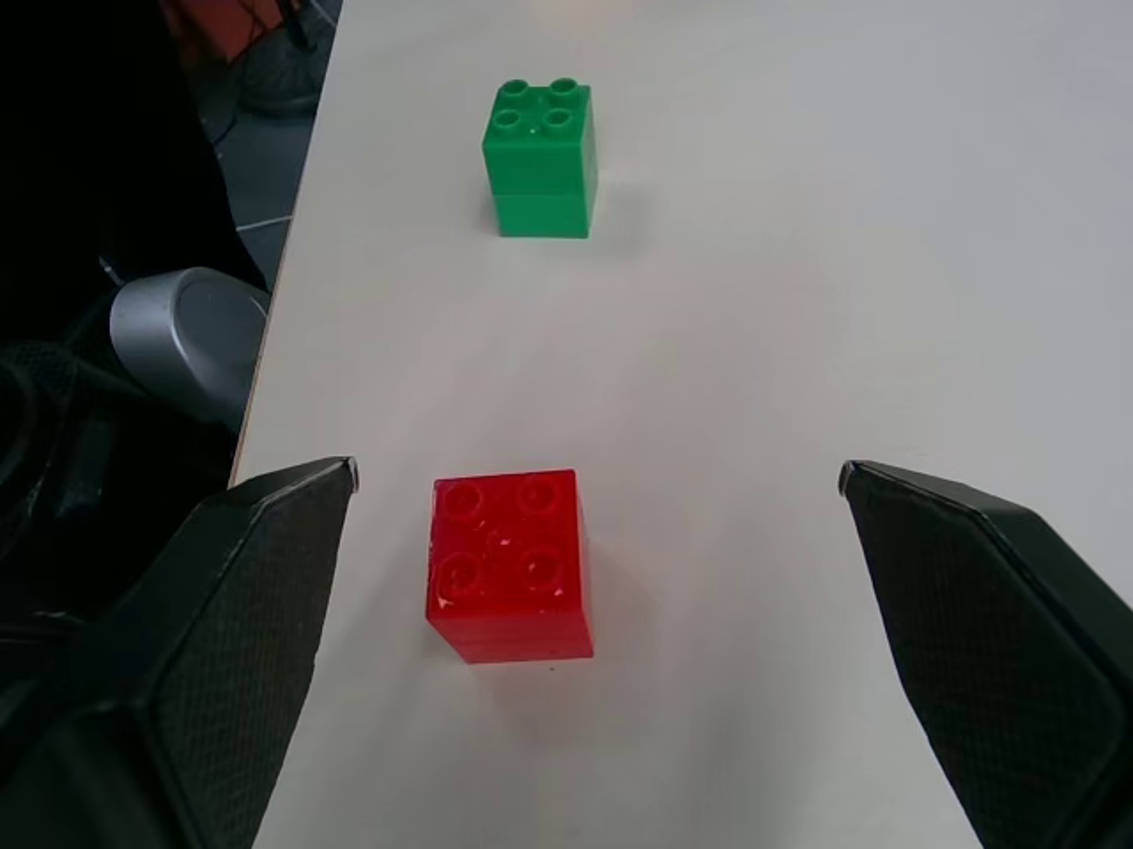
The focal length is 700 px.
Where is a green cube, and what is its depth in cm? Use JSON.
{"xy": [540, 154], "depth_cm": 21.0}
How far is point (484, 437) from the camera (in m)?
0.197
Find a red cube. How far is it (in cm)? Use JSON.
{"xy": [507, 561], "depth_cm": 13.6}
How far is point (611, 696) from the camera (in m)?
0.153
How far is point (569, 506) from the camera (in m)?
0.141
